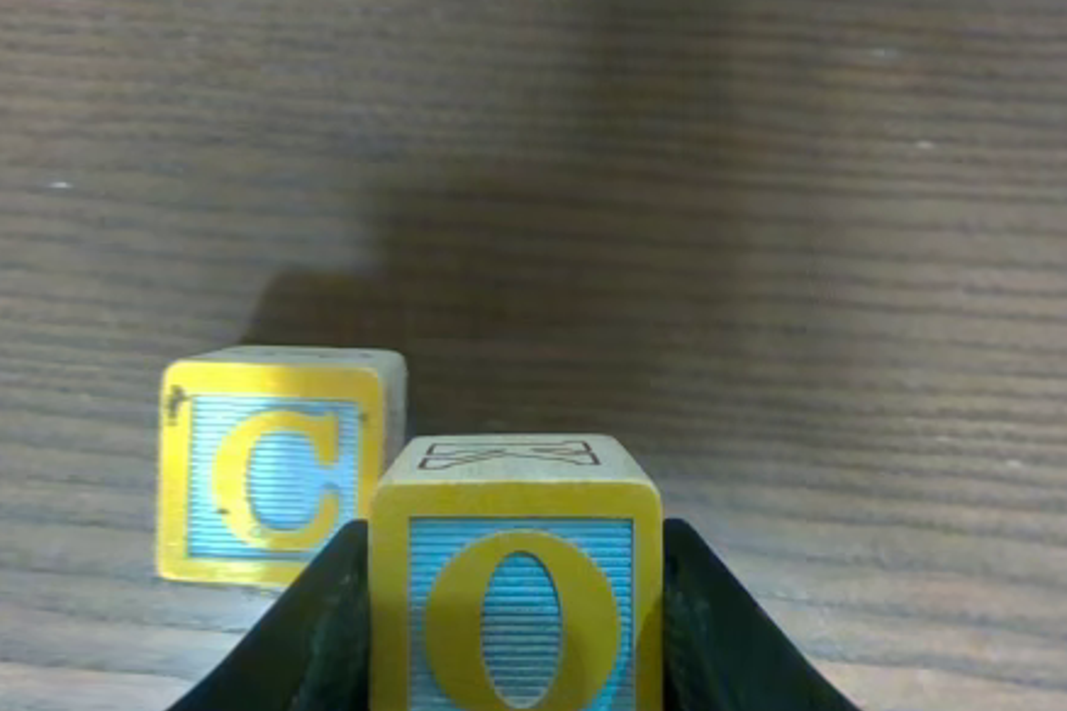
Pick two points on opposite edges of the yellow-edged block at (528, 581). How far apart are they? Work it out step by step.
Physical size ~ 2.8 cm
Edge pixels: (369, 581), (661, 581)
Size in pixels = 661 - 369 = 292 px
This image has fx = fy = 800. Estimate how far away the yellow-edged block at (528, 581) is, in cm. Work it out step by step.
Depth = focal length * physical size / size in pixels = 800 * 2.8 / 292 = 7.7 cm
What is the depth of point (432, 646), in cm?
7.5
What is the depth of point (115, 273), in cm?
13.5
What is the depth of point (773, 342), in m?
0.14
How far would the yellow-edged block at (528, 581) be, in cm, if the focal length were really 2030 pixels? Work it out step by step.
Depth = focal length * physical size / size in pixels = 2030 * 2.8 / 292 = 19.5 cm
